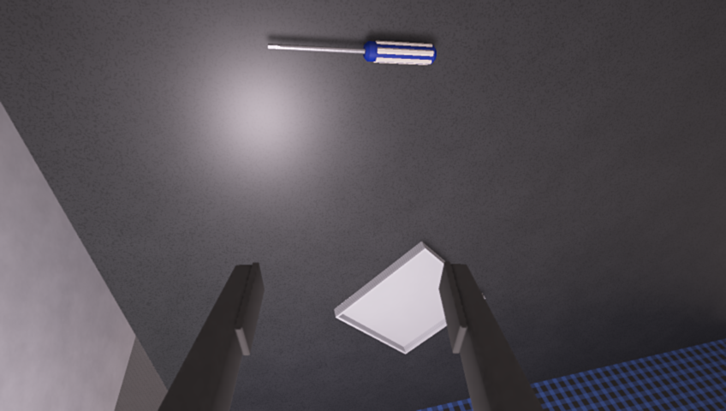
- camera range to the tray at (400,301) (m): 0.59
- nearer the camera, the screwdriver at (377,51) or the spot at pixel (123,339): screwdriver at (377,51)
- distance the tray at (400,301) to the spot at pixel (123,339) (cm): 73
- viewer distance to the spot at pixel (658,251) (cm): 66
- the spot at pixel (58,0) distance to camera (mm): 289
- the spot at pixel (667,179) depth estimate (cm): 56
